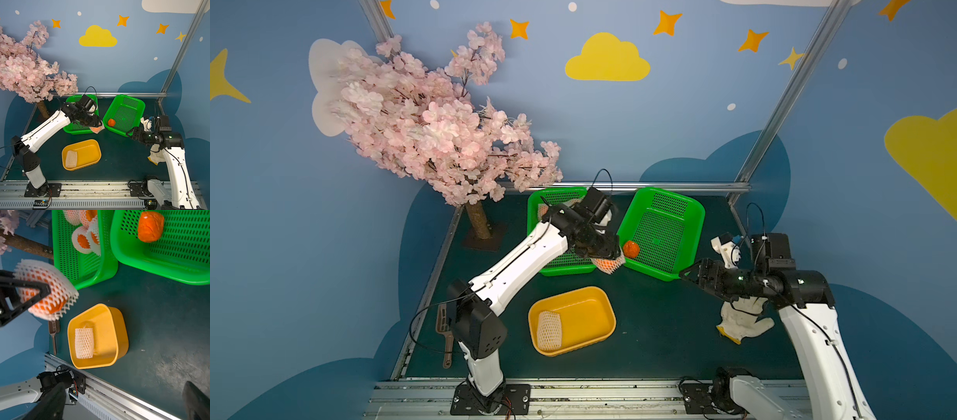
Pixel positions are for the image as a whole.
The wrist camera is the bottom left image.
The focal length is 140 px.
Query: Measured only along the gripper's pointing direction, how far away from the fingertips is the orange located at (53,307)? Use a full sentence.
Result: The axial distance from the jaws to the orange located at (53,307) is 148 millimetres.
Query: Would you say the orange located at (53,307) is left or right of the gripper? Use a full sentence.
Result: Relative to the end effector, the orange located at (53,307) falls on the left.
